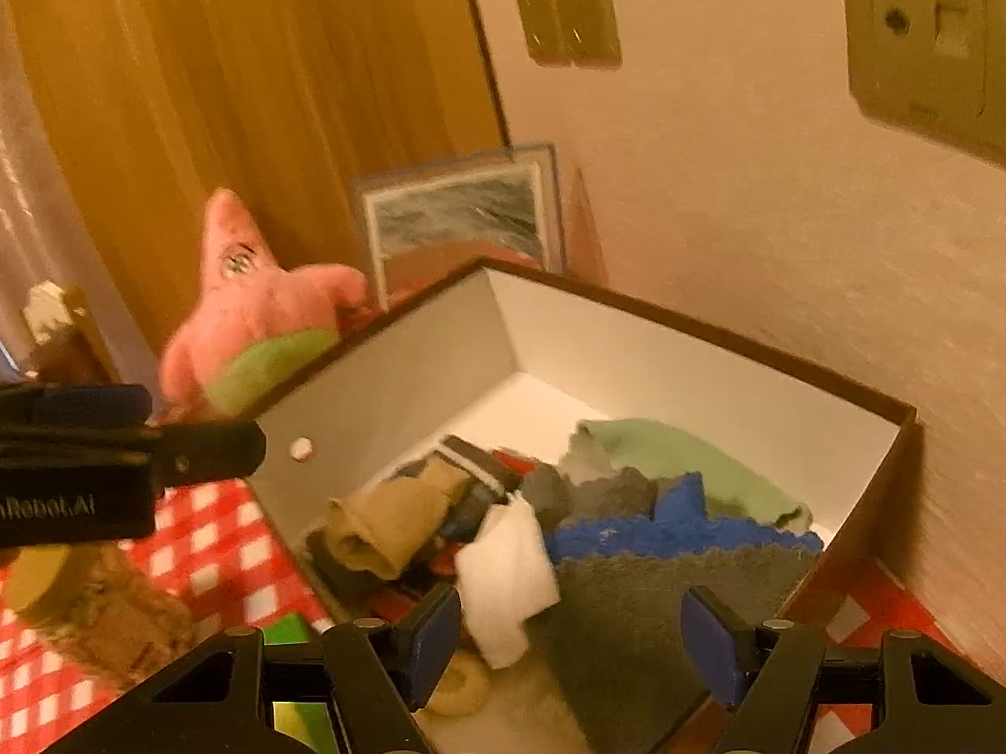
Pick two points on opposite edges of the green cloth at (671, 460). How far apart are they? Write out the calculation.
True size: about 15.8 cm
Opposite edges: (590, 421), (808, 527)
Size in pixels = sqrt((808 - 590)^2 + (527 - 421)^2) = 242 px
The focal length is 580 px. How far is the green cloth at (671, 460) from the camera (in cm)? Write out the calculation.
Depth = focal length * true size / size in pixels = 580 * 15.8 / 242 = 37.9 cm
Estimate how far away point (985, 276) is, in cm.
17.8
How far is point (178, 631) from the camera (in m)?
0.346
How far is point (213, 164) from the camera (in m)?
0.489
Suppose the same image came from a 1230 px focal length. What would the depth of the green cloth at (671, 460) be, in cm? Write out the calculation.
Depth = focal length * true size / size in pixels = 1230 * 15.8 / 242 = 80.3 cm
